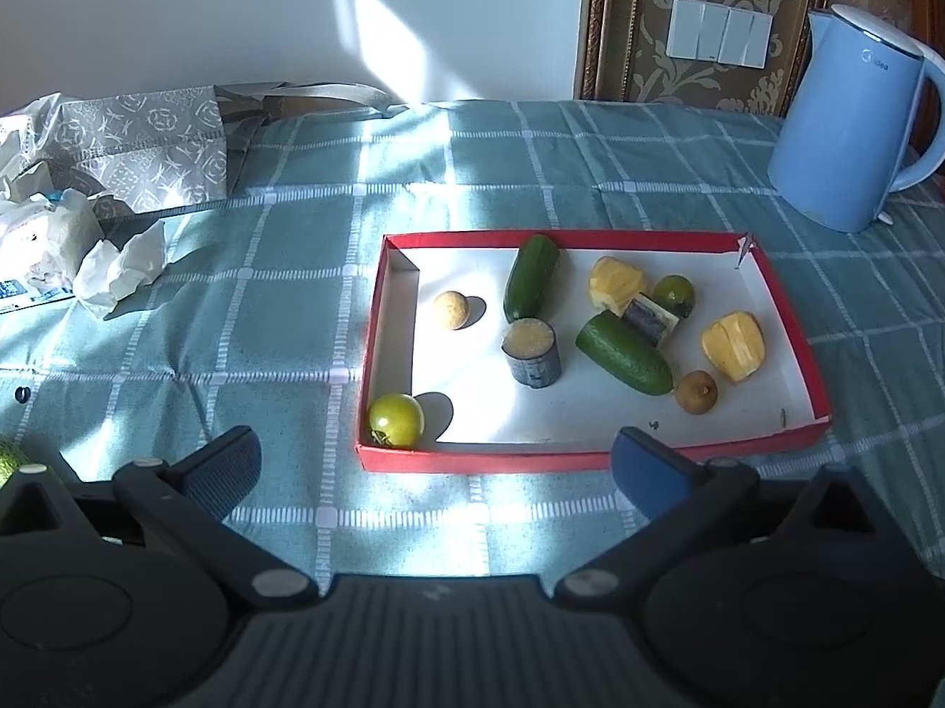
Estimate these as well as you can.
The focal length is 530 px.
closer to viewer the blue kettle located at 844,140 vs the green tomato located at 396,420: The green tomato.
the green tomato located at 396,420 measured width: 3.2cm.
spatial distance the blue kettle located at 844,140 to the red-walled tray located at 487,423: 47.0cm.
